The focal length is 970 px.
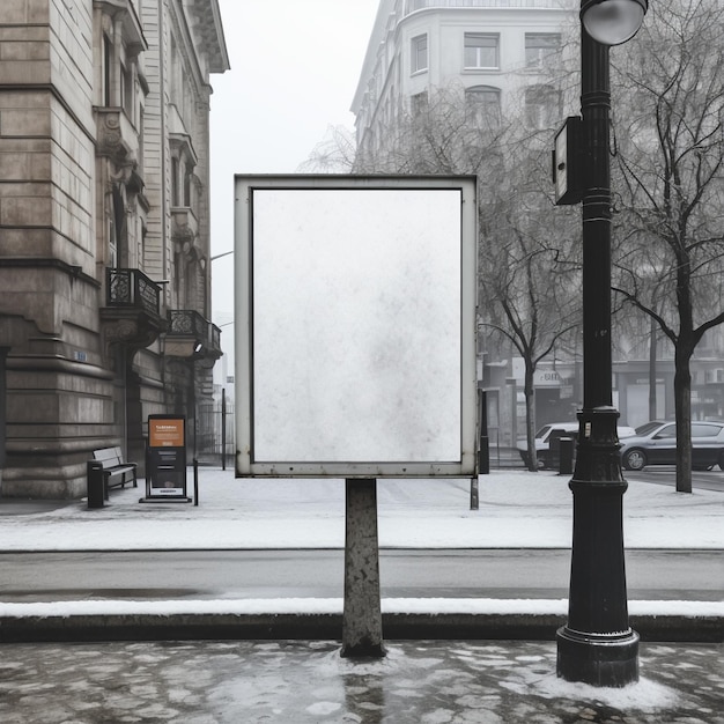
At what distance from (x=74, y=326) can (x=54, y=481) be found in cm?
333

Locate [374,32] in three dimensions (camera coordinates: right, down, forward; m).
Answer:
(0.95, -25.71, 75.56)

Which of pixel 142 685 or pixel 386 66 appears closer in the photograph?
pixel 142 685

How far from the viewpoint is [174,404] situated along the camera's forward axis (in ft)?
108

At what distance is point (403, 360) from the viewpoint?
524cm

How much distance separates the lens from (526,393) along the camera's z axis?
2834 cm

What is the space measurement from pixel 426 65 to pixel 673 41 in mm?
41673

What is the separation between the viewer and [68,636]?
6016 millimetres

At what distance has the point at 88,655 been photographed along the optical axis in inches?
223

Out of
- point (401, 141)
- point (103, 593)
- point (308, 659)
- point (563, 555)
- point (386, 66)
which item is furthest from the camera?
point (386, 66)

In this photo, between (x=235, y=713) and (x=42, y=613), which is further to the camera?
(x=42, y=613)

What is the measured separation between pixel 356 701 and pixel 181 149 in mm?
31067

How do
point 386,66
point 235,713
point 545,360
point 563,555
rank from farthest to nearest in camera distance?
point 386,66 > point 545,360 > point 563,555 > point 235,713

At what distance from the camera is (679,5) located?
18.2 meters

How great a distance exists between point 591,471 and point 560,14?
56588 mm

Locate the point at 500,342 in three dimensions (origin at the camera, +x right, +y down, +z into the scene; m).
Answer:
(4.41, -0.61, 30.89)

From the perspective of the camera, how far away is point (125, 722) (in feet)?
14.5

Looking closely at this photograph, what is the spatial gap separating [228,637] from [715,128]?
14466 mm

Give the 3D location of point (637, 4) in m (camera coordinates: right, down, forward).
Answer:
(1.40, -1.81, 4.89)

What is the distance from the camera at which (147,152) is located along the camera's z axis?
97.1 ft

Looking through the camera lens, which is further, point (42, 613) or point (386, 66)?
point (386, 66)

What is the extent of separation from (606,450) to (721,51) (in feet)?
48.8

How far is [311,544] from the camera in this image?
1174 centimetres
